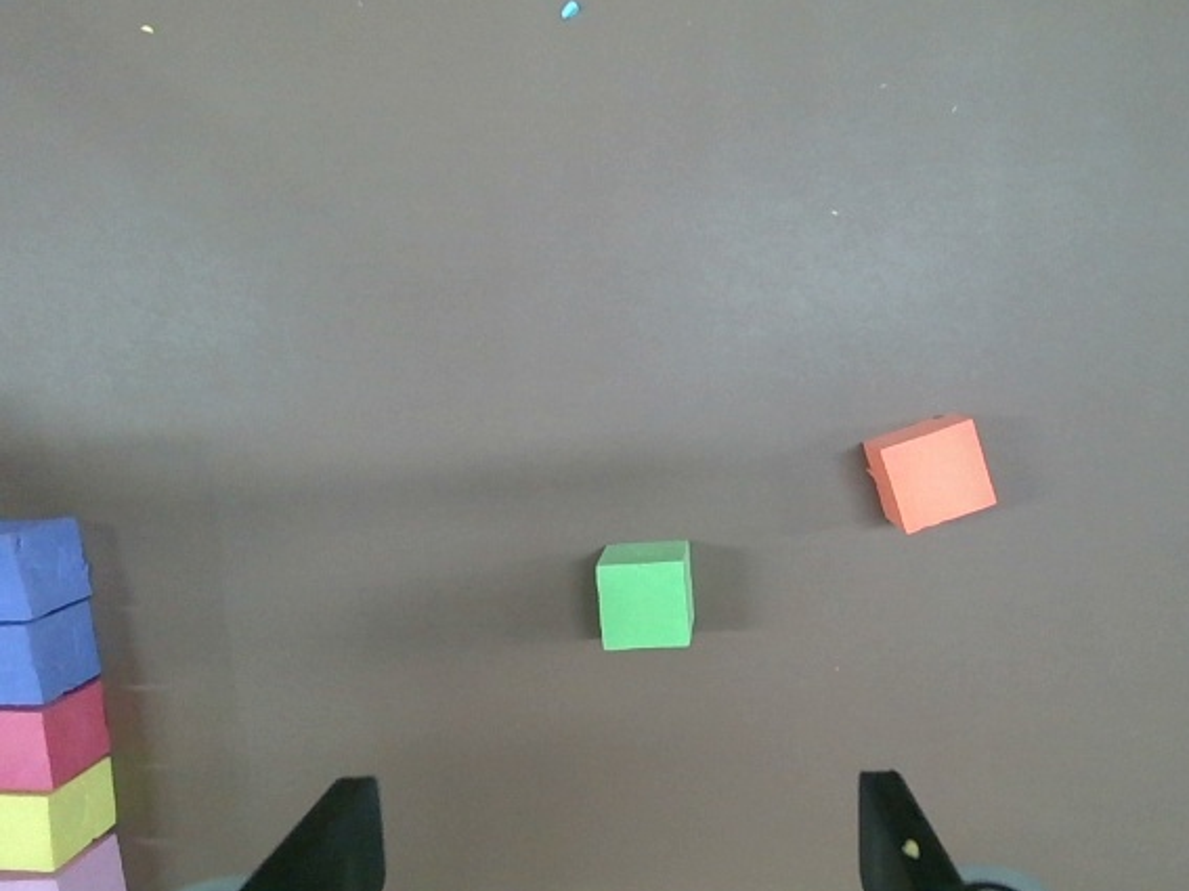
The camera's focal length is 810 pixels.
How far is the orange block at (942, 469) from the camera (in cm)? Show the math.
Real size ≈ 6.6 cm
Edge pixels: (880, 490), (981, 456)
Size in pixels = √((981 − 880)² + (490 − 456)²) = 107 px
Distance = focal length × real size / size in pixels = 810 × 6.6 / 107 = 50.0 cm
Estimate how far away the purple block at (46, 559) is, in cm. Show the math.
Real size ≈ 6.8 cm
Edge pixels: (46, 520), (46, 615)
Size in pixels = 615 − 520 = 95 px
Distance = focal length × real size / size in pixels = 810 × 6.8 / 95 = 58.0 cm
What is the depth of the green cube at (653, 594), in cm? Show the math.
Real size ≈ 6.2 cm
Edge pixels: (597, 598), (689, 593)
Size in pixels = √((689 − 597)² + (598 − 593)²) = 92 px
Distance = focal length × real size / size in pixels = 810 × 6.2 / 92 = 54.6 cm
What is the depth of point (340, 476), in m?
0.595
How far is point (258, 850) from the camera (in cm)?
64.8
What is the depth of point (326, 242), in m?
0.567
